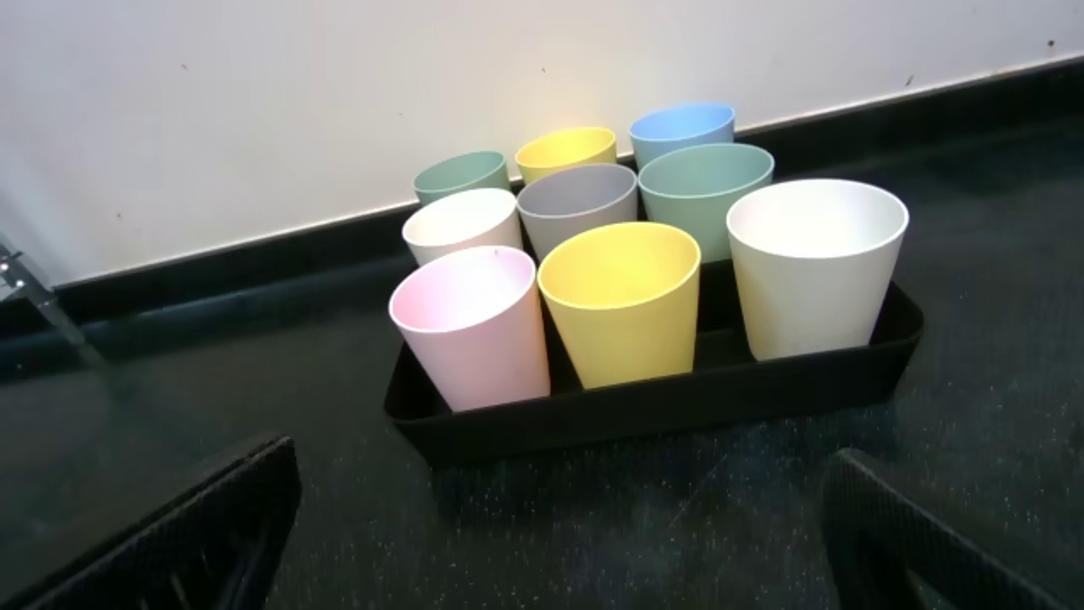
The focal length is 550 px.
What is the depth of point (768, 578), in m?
0.21
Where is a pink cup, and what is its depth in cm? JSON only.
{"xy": [483, 287], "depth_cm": 30.3}
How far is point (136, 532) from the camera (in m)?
0.07
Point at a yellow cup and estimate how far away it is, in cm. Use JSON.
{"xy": [619, 277], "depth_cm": 30.1}
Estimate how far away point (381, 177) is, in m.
0.49
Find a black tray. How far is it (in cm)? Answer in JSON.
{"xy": [735, 388], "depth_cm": 25.3}
